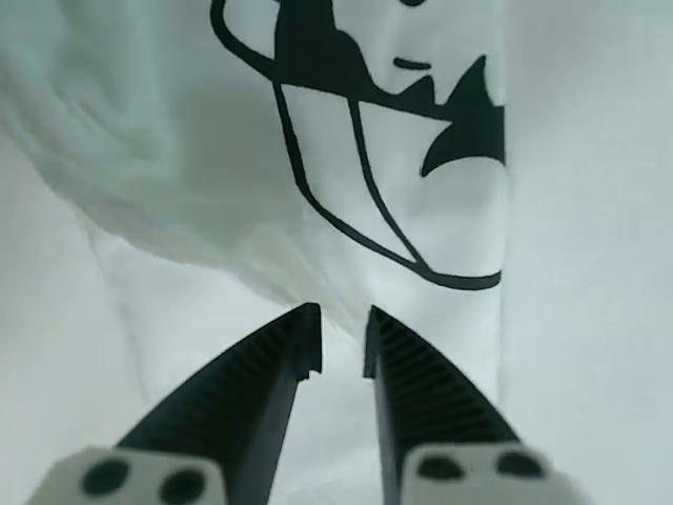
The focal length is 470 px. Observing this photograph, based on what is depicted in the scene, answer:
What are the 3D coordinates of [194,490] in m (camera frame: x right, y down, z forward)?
(-0.023, 0.035, 0.071)

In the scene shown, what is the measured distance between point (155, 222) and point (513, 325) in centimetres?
12.8

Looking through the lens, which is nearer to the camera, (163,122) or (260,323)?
(163,122)

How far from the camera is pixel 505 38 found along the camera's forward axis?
0.431 feet

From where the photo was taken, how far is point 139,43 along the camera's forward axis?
132 mm

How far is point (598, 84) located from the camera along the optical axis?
13.7cm

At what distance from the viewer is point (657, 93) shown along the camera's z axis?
137 millimetres

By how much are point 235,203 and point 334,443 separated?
0.109m

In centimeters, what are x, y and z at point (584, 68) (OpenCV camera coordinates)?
(6.7, -5.2, 13.5)

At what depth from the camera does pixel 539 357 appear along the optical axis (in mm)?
177

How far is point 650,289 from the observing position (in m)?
0.164

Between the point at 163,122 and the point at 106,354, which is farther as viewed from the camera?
the point at 106,354

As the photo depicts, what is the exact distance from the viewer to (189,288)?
165 mm

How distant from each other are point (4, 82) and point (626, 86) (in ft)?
0.579

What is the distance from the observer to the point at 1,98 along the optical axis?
0.135 m

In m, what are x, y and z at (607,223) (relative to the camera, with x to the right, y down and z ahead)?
(0.084, -0.010, 0.155)

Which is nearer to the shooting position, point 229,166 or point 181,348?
point 229,166

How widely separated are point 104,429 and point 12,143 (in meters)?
0.116

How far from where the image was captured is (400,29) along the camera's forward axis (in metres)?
0.129

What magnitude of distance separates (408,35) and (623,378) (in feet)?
0.483

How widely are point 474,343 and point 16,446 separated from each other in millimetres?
194
